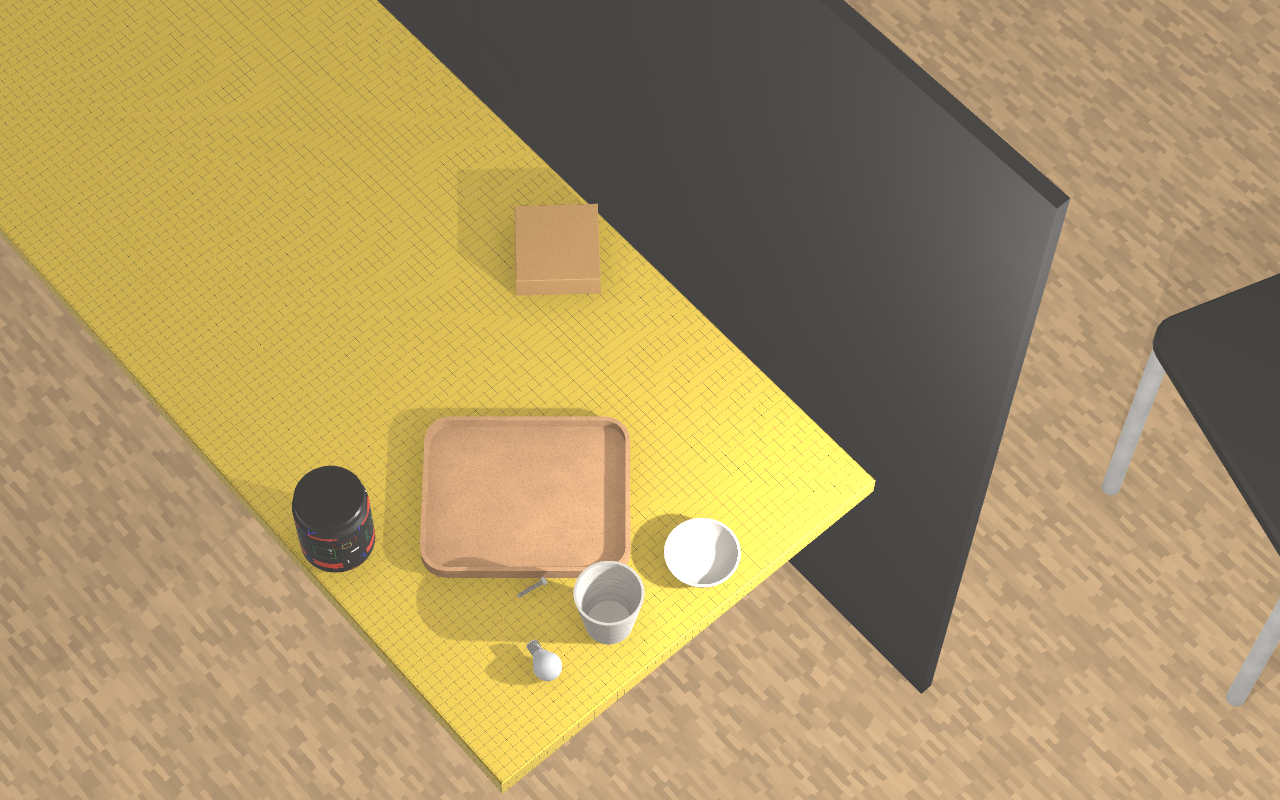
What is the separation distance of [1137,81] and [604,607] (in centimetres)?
190.7

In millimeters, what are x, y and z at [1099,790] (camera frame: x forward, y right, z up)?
(3698, 665, -565)

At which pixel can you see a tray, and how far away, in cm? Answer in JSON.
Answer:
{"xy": [524, 496], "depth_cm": 286.4}

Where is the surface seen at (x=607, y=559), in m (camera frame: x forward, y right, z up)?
(2.828, -0.036, -0.177)

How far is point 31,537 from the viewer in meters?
3.876

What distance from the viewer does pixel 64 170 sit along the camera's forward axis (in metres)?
3.073

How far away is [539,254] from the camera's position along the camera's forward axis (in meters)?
2.983

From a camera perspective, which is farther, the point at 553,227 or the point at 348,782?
the point at 348,782

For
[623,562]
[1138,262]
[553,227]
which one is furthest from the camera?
[1138,262]

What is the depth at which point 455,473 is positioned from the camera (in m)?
2.877

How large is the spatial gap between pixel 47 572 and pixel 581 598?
137.3cm

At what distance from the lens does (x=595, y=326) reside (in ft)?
9.762

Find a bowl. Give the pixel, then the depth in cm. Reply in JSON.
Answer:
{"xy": [702, 552], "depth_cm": 283.2}

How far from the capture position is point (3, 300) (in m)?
4.078

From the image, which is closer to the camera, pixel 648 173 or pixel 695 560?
pixel 695 560

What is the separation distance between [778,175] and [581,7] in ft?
1.201

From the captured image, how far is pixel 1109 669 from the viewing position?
3790mm

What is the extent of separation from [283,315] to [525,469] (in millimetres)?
351

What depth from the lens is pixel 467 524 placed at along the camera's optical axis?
2.847 m
